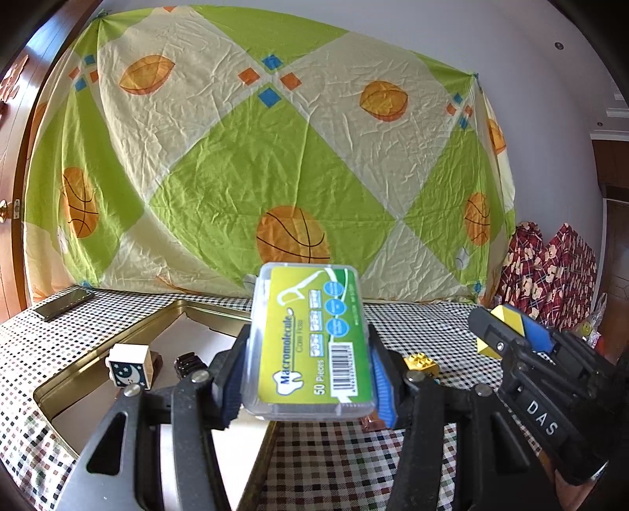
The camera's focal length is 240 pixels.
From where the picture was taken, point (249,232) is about 44.7 centimeters away.
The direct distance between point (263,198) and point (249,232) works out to 7.0 centimeters.
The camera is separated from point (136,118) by 32.8 centimeters.
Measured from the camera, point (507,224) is 63.9 centimeters away.
